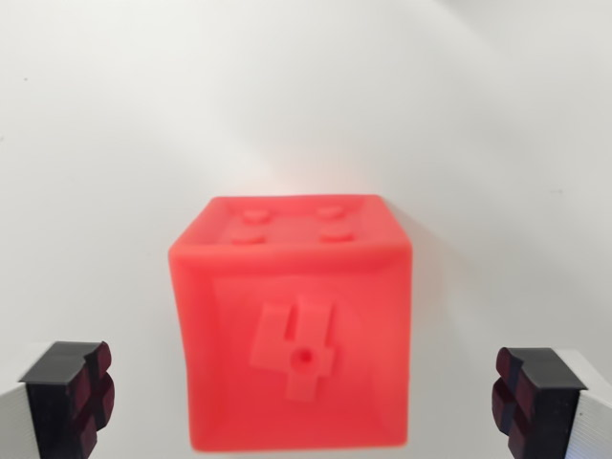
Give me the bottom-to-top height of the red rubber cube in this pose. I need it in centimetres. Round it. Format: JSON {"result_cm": 5}
